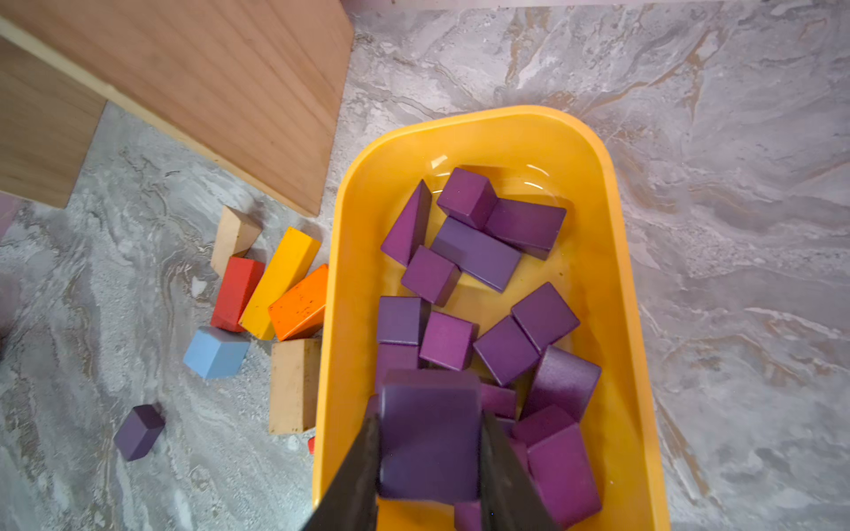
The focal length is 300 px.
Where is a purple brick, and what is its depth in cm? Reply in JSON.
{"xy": [485, 259], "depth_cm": 21.0}
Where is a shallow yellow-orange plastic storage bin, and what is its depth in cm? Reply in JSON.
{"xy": [541, 155], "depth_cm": 19.8}
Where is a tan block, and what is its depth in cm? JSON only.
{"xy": [296, 355], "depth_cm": 22.0}
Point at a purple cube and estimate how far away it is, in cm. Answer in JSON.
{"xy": [429, 401], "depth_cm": 8.6}
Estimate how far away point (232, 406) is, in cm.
25.8
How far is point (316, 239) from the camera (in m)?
0.275
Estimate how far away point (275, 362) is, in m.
0.224
